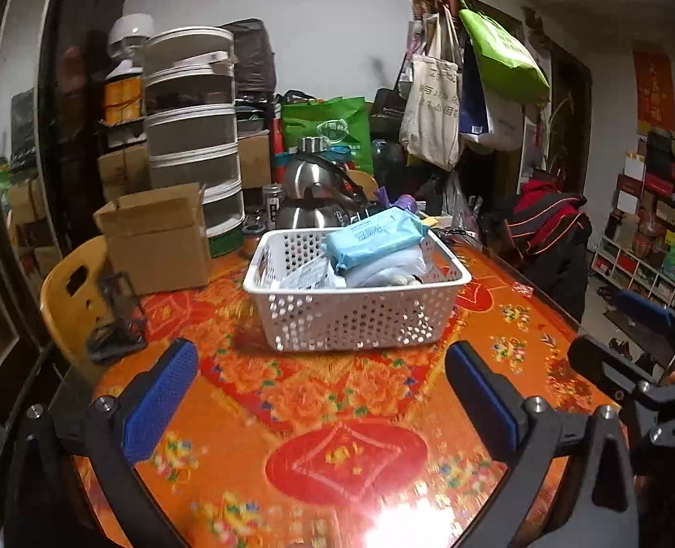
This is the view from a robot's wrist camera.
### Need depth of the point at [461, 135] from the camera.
0.883 metres

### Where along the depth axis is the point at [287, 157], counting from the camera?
1.161 metres

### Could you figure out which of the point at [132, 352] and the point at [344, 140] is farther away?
the point at [344, 140]

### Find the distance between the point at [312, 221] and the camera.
0.597 metres

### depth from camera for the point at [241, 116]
0.942 metres

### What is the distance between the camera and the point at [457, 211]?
1.056 metres

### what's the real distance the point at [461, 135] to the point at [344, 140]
0.521 metres

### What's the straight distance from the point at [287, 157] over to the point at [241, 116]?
0.281 metres

